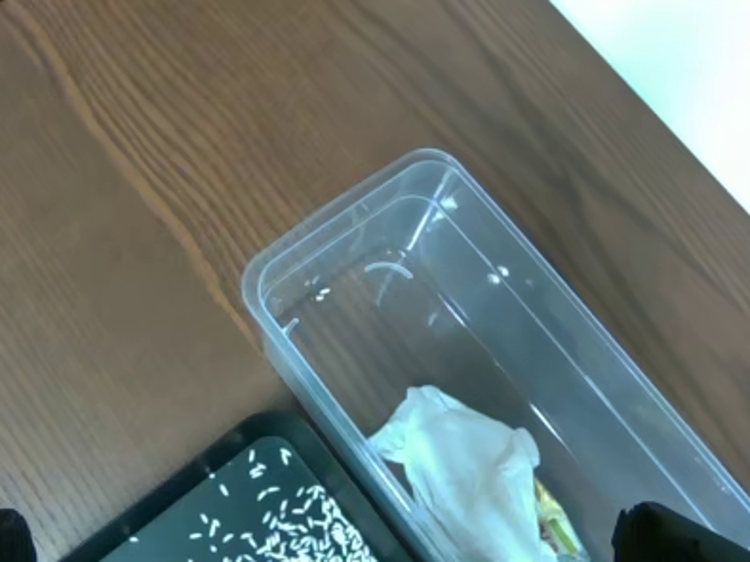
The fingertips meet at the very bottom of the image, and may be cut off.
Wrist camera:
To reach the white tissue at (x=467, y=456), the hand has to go right.
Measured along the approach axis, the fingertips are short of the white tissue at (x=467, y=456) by 205 mm.
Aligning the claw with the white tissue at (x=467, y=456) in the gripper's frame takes 78 mm right and 147 mm down.
